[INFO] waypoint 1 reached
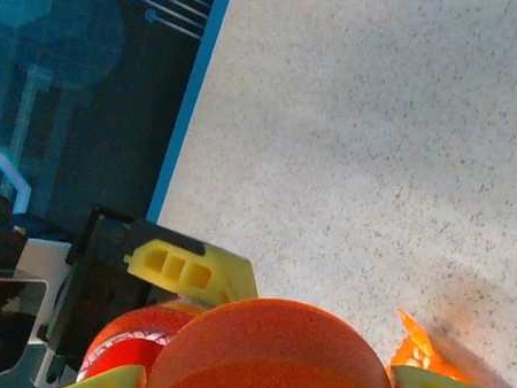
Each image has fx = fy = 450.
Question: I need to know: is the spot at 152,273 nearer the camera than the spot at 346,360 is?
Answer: No

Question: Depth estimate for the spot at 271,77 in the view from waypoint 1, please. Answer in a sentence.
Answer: It's 59.4cm away.

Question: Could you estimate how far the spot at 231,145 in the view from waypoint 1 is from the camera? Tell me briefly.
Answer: Maybe 64.3cm.

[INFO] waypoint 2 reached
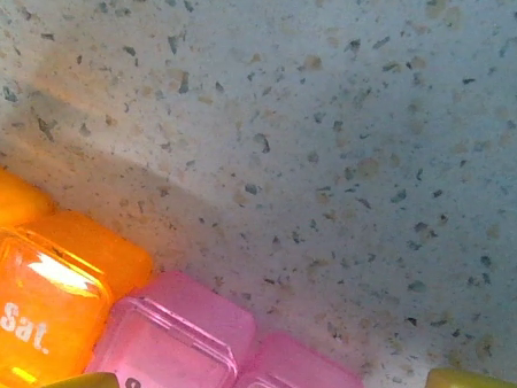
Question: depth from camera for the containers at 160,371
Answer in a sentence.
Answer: It's 8.9cm away.

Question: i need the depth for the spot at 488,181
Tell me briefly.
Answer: Looks like 9.1cm.

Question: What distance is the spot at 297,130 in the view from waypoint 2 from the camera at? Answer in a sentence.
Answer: The depth is 9.7cm.

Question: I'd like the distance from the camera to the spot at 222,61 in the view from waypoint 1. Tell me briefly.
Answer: Close to 71.8cm.

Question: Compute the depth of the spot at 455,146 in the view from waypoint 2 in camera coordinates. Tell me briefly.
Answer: Looks like 9.1cm.

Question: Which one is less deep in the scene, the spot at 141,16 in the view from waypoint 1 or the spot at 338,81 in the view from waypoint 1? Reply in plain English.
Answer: The spot at 338,81 in the view from waypoint 1, it seems.

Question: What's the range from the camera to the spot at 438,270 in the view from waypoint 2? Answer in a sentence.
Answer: I'd say 9.6cm.

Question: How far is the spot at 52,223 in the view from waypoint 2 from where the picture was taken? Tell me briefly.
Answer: 10.1cm from the camera.

